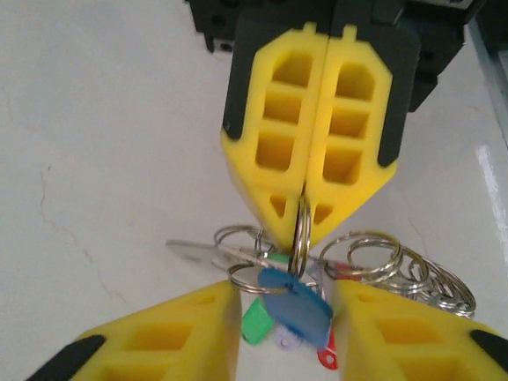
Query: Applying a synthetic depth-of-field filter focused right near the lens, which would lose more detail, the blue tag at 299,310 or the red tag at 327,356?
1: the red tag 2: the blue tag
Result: 1
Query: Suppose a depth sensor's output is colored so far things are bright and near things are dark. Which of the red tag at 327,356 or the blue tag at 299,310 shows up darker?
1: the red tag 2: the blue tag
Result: 2
